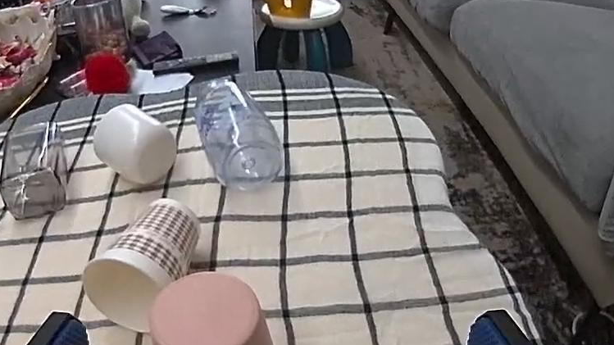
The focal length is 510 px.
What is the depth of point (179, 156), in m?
0.54
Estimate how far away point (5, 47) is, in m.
0.83
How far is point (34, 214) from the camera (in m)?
0.47
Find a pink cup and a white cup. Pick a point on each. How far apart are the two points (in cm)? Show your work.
Pink cup: at (209, 330), depth ≈ 24.3 cm
White cup: at (131, 142), depth ≈ 47.5 cm
Offset in the image plane ≈ 15.5 cm
Depth offset = 47.5 - 24.3 = 23.2 cm
Total distance = √(offset in the image plane² + depth offset²) = √(15.5² + 23.2²) = 27.9 cm
